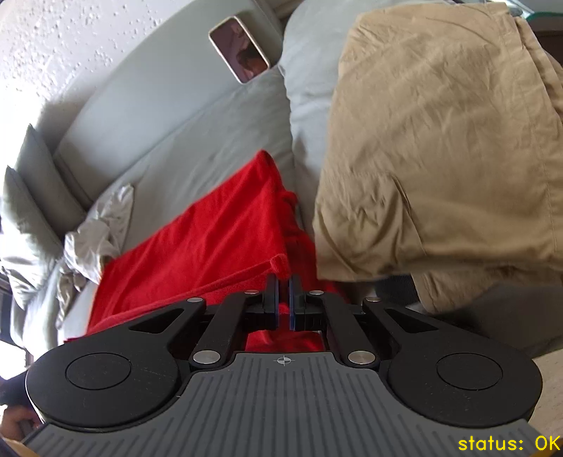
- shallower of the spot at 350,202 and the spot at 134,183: the spot at 350,202
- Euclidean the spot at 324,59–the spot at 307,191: 195 millimeters
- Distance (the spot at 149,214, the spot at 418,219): 483 millimeters
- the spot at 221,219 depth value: 294 millimeters
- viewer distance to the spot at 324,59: 310 millimeters
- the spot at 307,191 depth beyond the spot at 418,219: 162 millimeters
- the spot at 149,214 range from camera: 467 millimeters
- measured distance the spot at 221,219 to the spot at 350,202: 172 millimeters
